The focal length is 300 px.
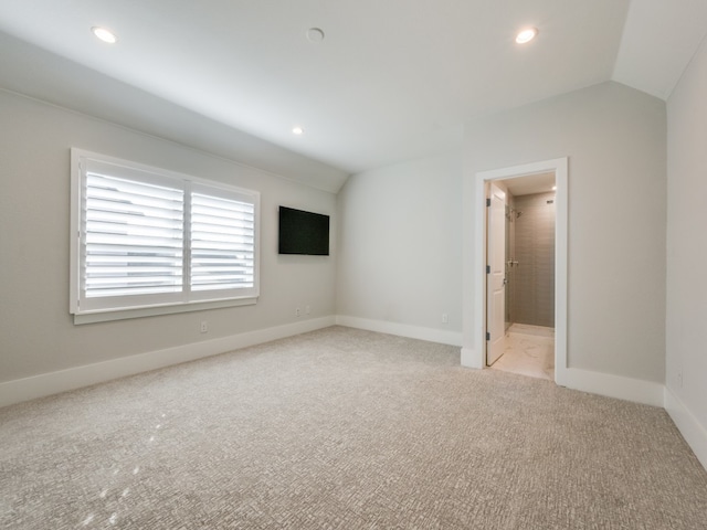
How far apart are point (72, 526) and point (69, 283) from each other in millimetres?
2237

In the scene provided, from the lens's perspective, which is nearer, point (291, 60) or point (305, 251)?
point (291, 60)

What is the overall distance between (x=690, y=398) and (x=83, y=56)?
510 cm

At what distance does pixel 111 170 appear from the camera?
2982 millimetres

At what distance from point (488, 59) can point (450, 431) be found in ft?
9.40

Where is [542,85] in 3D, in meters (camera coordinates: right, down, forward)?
(1.75, -1.65, 2.73)

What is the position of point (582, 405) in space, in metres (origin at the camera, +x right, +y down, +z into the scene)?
(1.91, 1.17, 2.47)

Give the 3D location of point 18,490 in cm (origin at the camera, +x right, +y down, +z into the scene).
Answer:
(-170, 115, 151)

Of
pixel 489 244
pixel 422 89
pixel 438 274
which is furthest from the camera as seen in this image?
pixel 438 274

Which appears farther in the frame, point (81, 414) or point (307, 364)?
point (307, 364)

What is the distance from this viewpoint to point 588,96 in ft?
9.09

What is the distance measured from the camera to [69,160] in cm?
275

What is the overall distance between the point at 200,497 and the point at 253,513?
312 mm

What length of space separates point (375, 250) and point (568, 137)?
3069 millimetres

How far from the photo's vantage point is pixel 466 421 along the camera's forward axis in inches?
87.5

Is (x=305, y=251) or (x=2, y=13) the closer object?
(x=2, y=13)

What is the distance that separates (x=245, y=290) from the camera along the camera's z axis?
13.9 ft

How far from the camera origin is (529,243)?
5.73m

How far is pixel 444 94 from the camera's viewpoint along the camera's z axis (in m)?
2.89

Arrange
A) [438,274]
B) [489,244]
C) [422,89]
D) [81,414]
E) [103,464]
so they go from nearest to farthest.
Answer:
[103,464] → [81,414] → [422,89] → [489,244] → [438,274]

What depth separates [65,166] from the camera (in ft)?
8.96

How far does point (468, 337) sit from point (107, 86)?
4.36 meters

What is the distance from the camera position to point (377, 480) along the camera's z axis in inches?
62.8
